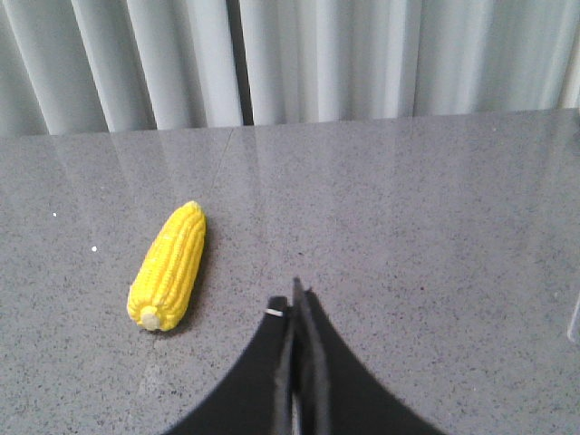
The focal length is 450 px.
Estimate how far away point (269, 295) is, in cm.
42.1
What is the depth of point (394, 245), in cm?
47.2
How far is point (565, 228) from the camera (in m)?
0.477
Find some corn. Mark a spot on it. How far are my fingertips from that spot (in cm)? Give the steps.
Where the fingertips would meet: pixel (298, 329), depth ~ 11.7 cm
Corn: pixel (159, 292), depth ~ 36.9 cm
Forward = object depth - fingertip depth = 36.9 - 11.7 = 25.2 cm
Right of the fingertips ~ -10.8 cm
Down from the fingertips ~ 3.8 cm
Straight-line distance = sqrt(forward**2 + right**2 + down**2) = sqrt(25.2**2 + (-10.8)**2 + 3.8**2) = 27.7 cm
